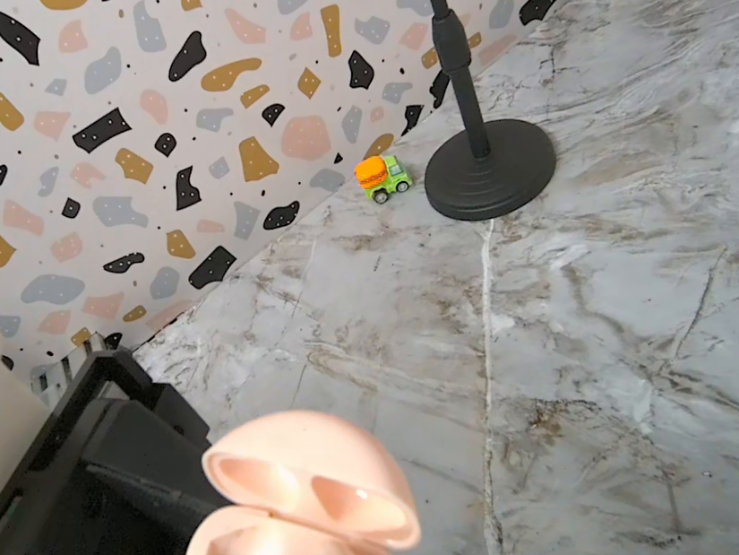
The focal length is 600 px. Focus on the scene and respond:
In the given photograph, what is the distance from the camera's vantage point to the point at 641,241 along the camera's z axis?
469 millimetres

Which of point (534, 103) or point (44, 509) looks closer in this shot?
point (44, 509)

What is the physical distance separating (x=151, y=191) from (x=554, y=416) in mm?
438

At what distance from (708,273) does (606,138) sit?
16.1cm

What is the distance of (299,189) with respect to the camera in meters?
0.707

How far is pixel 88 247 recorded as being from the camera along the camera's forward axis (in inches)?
23.58

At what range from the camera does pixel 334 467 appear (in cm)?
11.9

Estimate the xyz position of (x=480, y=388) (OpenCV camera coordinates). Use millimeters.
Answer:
(74, 72, 436)

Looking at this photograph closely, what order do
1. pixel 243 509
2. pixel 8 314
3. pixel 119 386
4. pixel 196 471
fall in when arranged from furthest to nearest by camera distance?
pixel 8 314 → pixel 119 386 → pixel 196 471 → pixel 243 509

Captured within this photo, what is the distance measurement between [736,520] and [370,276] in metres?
0.303

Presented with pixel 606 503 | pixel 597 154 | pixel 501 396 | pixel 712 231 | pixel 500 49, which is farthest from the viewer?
pixel 500 49

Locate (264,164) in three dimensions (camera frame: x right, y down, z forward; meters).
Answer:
(-0.123, -0.120, 0.669)

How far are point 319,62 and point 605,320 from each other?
0.393 meters

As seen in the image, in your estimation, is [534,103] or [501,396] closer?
[501,396]

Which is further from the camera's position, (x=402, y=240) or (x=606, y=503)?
(x=402, y=240)

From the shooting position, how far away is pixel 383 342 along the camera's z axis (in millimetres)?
493

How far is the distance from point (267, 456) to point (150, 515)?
0.221 feet

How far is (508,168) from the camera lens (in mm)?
550

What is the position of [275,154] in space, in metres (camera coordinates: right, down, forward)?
(-0.110, -0.130, 0.670)

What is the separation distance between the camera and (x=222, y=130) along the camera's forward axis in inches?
24.65

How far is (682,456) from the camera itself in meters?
0.366

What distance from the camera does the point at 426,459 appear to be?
41.5cm

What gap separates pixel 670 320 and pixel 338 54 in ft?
1.379
